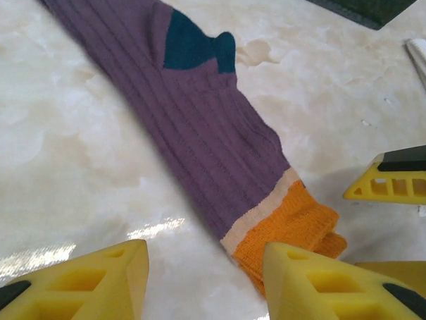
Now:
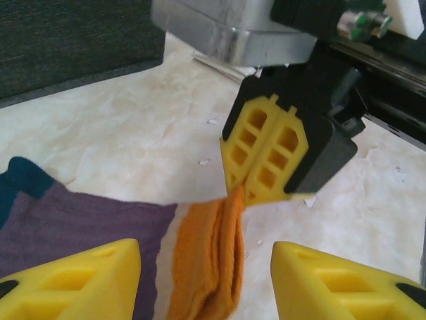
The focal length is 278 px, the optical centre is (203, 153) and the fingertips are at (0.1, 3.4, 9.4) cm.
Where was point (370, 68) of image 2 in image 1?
out of view
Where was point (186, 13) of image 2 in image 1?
out of view
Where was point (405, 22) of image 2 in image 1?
out of view
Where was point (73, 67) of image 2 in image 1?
out of view
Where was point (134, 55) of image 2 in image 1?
[370, 7]
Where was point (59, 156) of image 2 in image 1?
[276, 40]
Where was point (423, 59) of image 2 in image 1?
out of view
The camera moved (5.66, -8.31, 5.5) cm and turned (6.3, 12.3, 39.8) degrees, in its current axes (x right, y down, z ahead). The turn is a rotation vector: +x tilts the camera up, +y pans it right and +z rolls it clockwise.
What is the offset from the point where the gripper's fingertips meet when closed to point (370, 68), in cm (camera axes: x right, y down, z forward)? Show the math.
Same point in image 1: out of view, so can't triangulate
Depth ≈ 10.7 cm
Right of the camera = (x - centre x) * depth / focal length = (370 - 203) * 10.7 / 278 = 6.4 cm
Down from the camera = (y - centre y) * depth / focal length = (68 - 153) * 10.7 / 278 = -3.3 cm
From the fingertips = (right, down, depth) - fingertips = (6.4, -3.3, 10.7) - (0.1, 3.4, 9.4) = (6.3, -6.7, 1.3) cm
Between the fingers? no
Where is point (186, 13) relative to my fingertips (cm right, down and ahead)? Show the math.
Same point in image 1: out of view, so can't triangulate
Depth ≈ 7.5 cm
Right of the camera = (x - centre x) * depth / focal length = (186 - 203) * 7.5 / 278 = -0.5 cm
Down from the camera = (y - centre y) * depth / focal length = (13 - 153) * 7.5 / 278 = -3.8 cm
From the fingertips = (right, down, depth) - fingertips = (-0.5, -3.8, 7.5) - (0.1, 3.4, 9.4) = (-0.6, -7.2, -1.9) cm
Between the fingers? no
